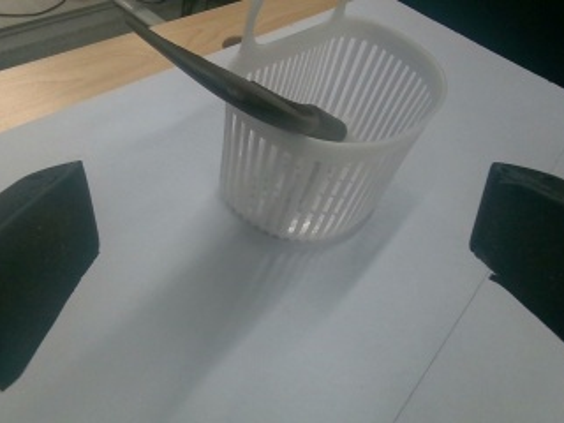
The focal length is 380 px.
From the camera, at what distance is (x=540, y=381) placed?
22.6 cm

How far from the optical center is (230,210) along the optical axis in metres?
0.255

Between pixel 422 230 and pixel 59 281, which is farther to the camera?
pixel 422 230

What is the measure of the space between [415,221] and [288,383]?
6.00 inches

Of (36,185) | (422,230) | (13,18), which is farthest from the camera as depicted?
(13,18)

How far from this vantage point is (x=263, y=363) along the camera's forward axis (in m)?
0.198

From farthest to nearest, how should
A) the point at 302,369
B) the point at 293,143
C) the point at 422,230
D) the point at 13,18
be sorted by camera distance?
the point at 13,18
the point at 422,230
the point at 302,369
the point at 293,143

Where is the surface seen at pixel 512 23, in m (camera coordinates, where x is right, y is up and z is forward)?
(0.327, 0.268, 0.561)

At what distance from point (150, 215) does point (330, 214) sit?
0.113 metres

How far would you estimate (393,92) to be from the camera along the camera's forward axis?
0.265 meters

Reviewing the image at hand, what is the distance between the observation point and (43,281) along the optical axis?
0.218 feet

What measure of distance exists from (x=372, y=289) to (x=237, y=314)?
0.087 metres

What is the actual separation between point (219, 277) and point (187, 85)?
188 millimetres

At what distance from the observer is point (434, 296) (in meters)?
0.247

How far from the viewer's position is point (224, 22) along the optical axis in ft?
1.471

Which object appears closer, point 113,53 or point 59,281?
point 59,281

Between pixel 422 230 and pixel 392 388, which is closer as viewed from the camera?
pixel 392 388

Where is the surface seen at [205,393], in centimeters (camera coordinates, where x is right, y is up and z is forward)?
(-3.7, -8.9, 18.3)

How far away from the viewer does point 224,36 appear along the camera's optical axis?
42.9 cm

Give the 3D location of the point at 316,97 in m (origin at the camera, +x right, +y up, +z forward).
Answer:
(0.026, 0.086, 0.289)

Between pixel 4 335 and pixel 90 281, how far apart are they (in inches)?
6.32

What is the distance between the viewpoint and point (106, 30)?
1.512 meters

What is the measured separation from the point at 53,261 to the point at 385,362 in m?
0.189
